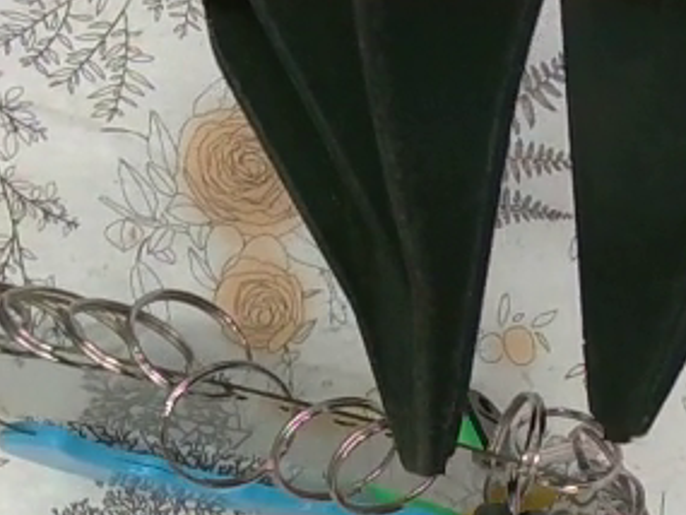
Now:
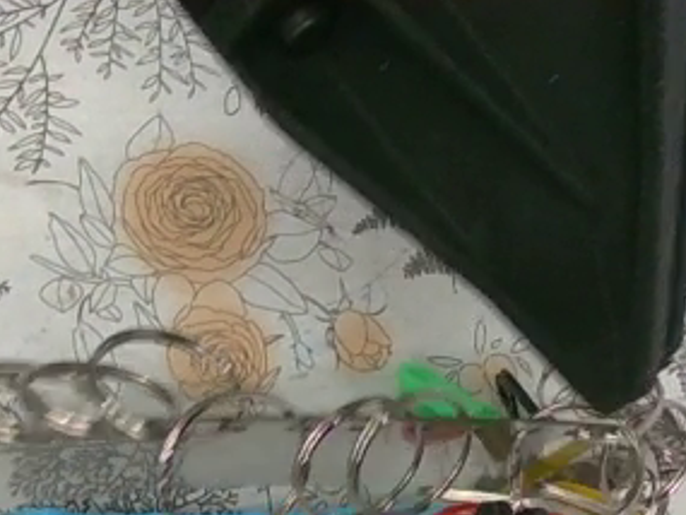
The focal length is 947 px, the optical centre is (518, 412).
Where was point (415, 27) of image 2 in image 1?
moved
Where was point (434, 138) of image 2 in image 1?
moved
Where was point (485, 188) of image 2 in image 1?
moved
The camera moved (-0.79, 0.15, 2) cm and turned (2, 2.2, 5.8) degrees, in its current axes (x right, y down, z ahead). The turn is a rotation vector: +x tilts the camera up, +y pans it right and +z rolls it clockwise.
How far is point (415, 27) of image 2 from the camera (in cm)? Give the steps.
Same point in image 1: it moved, so can't triangulate
Depth by eye ≈ 12.0 cm
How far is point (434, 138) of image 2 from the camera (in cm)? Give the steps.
Same point in image 1: it moved, so can't triangulate
Depth by eye ≈ 13.2 cm
